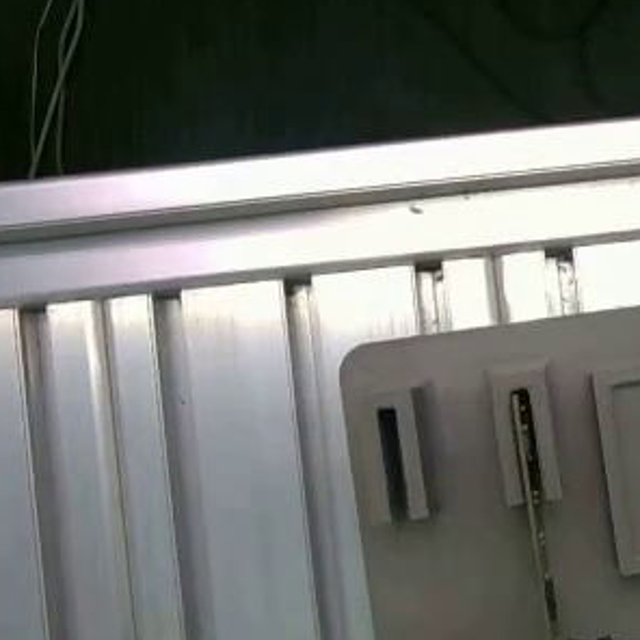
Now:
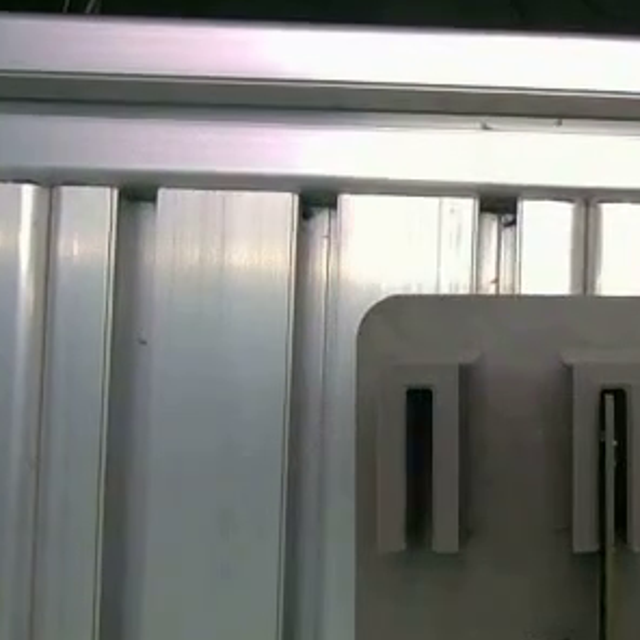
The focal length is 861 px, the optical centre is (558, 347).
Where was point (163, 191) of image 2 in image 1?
[184, 291]
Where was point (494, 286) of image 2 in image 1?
[435, 325]
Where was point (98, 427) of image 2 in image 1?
[161, 467]
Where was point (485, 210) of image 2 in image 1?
[421, 270]
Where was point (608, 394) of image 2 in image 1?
[515, 394]
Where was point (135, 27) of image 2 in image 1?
[146, 174]
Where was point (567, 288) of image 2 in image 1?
[487, 319]
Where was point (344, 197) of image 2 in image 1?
[316, 277]
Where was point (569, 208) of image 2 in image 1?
[481, 262]
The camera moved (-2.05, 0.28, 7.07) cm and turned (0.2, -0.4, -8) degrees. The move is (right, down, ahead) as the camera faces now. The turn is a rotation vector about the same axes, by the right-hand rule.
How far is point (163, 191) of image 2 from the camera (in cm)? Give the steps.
Same point in image 1: (184, 291)
Lens distortion: small
With the camera's turn undone = (184, 291) rotated by (-0.2, 0.4, 8) degrees = (202, 243)
Parallax in y = 243 - 191 = 52 px
Pixels from centre = 243 - 347 = -104 px
Depth = (focal length * move down - pixels from centre * move ahead) / parallax = (861 * 0.28 - (-104) * 7.07) / 52 = (241.08 - (-735.28)) / 52 = 976.36 / 52 = 18.8 cm
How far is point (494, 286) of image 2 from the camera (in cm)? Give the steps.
Same point in image 1: (435, 325)
Lens distortion: small
With the camera's turn undone = (435, 325) rotated by (-0.2, 0.4, 8) degrees = (445, 312)
Parallax in x = 445 - 494 = -49 px
Pixels from centre = 445 - 558 = -113 px
Depth = (focal length * move right - pixels from centre * move ahead) / parallax = (861 * (-2.05) - (-113) * 7.07) / (-49) = (-1765.05 - (-798.91)) / (-49) = -966.14 / (-49) = 19.7 cm
